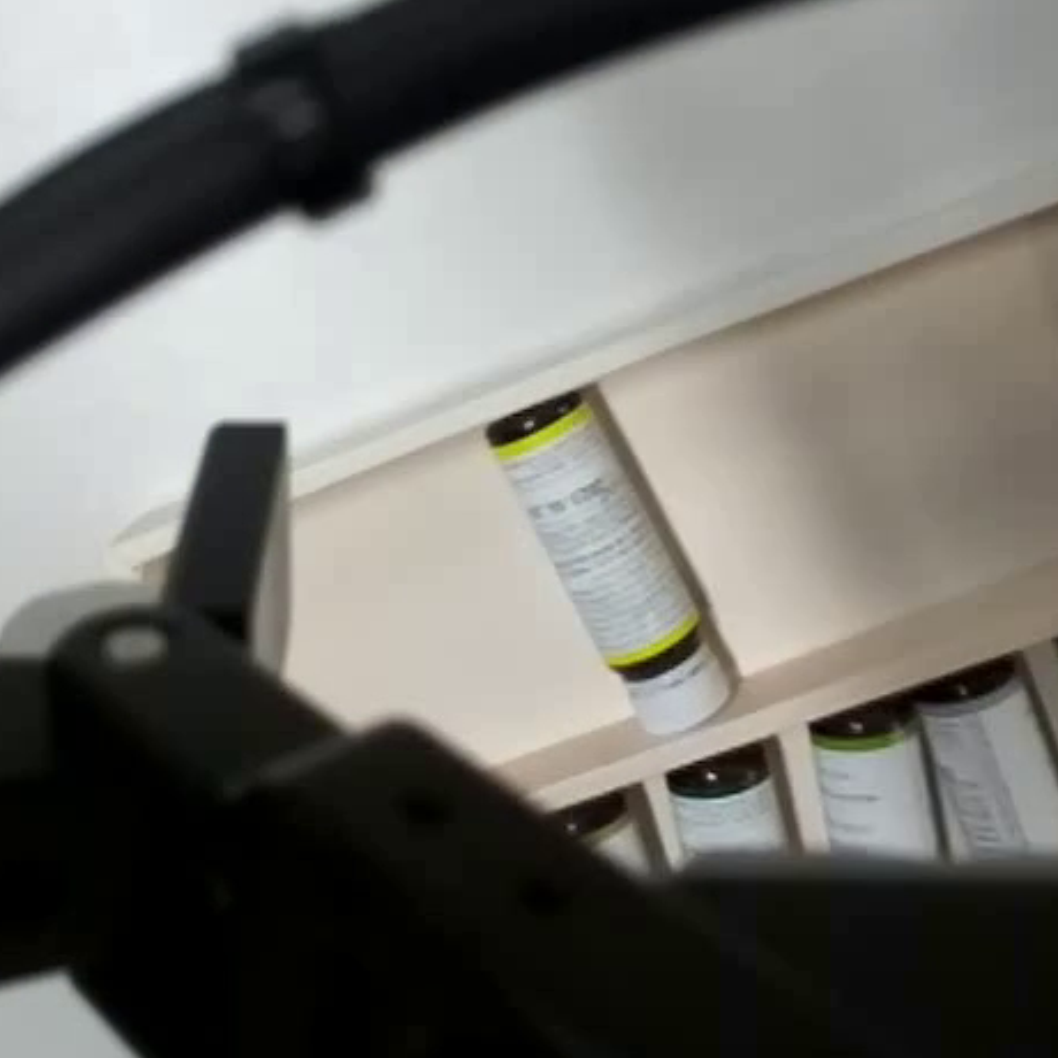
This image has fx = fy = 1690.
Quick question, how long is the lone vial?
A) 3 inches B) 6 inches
A) 3 inches
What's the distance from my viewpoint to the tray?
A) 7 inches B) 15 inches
B) 15 inches
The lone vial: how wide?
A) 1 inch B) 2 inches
A) 1 inch
